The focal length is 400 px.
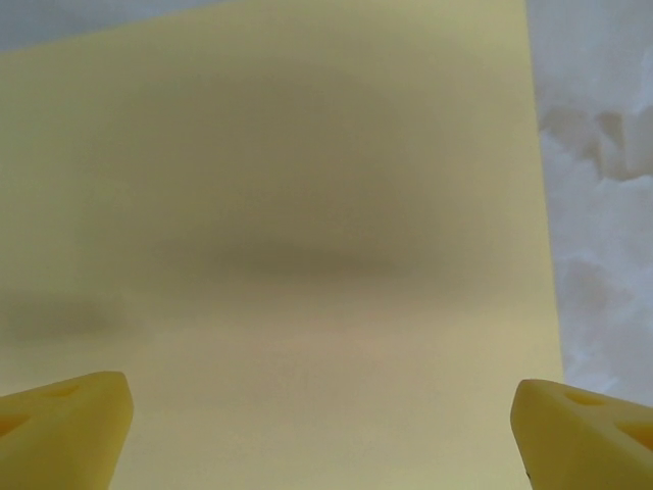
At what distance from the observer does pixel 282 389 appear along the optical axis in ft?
0.42

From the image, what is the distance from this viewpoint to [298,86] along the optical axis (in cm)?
10.7

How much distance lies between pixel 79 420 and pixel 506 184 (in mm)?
127

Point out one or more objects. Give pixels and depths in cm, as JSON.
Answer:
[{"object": "paper", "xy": [306, 225], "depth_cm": 11.6}]

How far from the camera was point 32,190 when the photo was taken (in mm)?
100

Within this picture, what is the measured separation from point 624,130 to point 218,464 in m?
0.17

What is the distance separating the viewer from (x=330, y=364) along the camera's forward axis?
12.8 cm

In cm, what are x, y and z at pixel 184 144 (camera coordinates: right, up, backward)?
(-3.5, 2.7, -10.4)

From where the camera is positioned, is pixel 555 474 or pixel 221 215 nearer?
pixel 555 474

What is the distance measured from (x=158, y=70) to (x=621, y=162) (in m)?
0.14

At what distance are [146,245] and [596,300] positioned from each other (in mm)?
152

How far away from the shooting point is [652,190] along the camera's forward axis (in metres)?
0.14

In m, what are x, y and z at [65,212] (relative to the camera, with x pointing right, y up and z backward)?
(-0.065, 0.009, -0.103)

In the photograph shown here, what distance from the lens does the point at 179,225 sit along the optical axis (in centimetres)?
10.9

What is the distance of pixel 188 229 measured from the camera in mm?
110

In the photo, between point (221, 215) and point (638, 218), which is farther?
point (638, 218)

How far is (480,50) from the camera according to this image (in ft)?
0.37

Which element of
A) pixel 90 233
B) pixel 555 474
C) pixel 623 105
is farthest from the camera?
pixel 623 105
